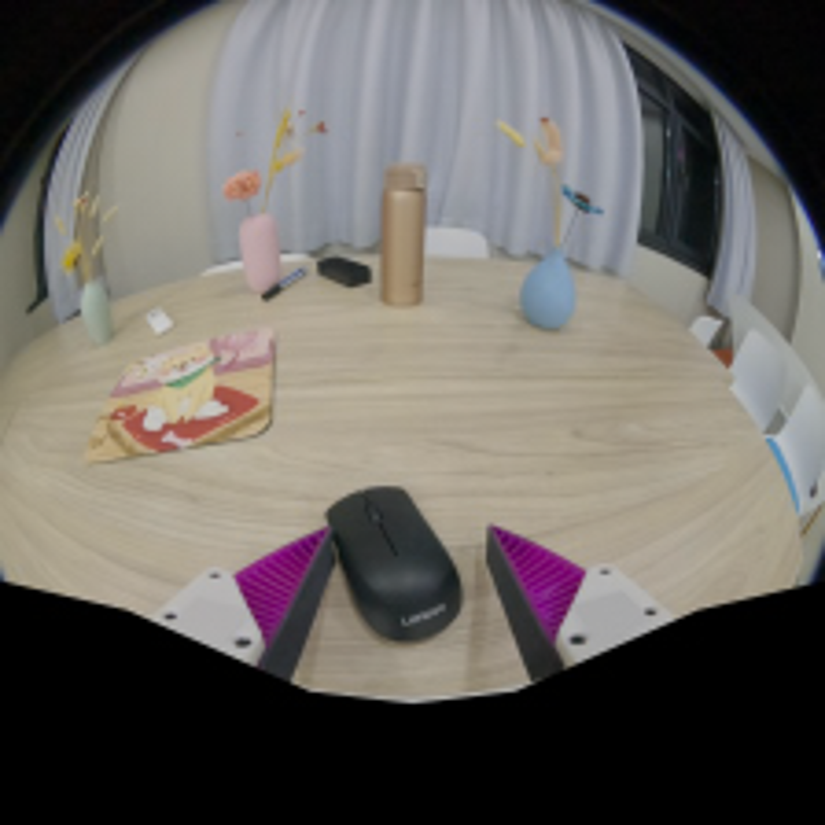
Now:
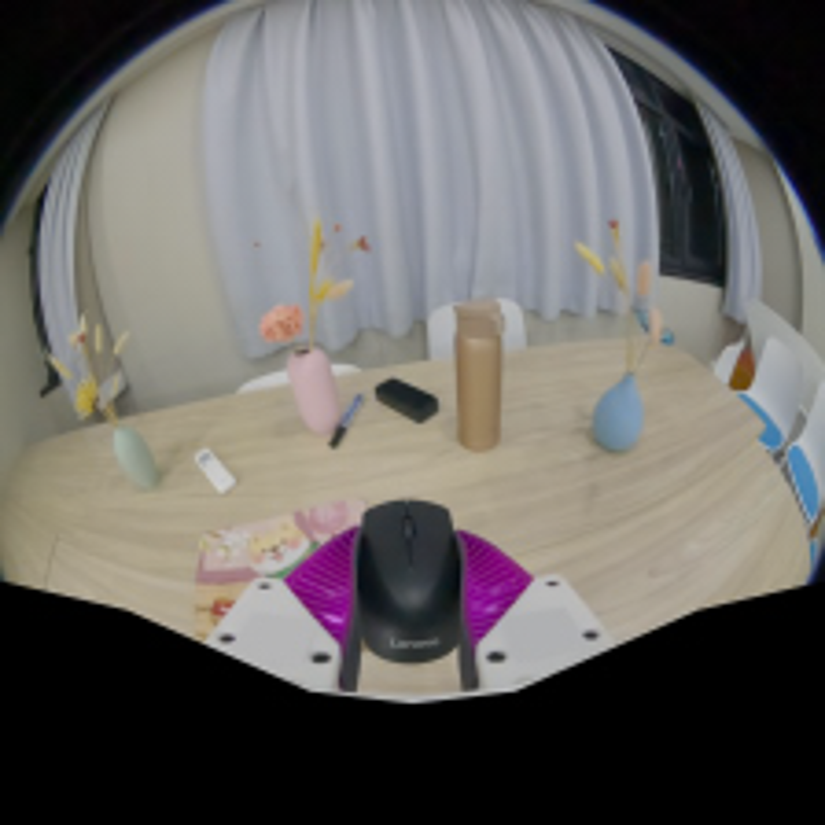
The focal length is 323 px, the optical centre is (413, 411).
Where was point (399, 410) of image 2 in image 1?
[334, 280]
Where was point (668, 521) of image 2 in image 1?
[602, 394]
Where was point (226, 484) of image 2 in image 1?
[164, 326]
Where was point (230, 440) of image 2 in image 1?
[180, 303]
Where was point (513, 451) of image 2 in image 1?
[434, 311]
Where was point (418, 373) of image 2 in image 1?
[360, 256]
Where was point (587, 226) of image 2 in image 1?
[564, 176]
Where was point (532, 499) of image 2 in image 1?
[440, 342]
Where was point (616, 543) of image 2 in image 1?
[532, 393]
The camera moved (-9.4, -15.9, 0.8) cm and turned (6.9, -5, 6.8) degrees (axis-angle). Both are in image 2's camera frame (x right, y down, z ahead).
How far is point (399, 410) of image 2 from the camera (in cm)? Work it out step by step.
Same point in image 1: (334, 280)
Lens distortion: too large to triangulate
Depth ~ 56.6 cm
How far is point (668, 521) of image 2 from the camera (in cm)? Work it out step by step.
Same point in image 1: (602, 394)
Lens distortion: too large to triangulate
Depth ~ 31.2 cm
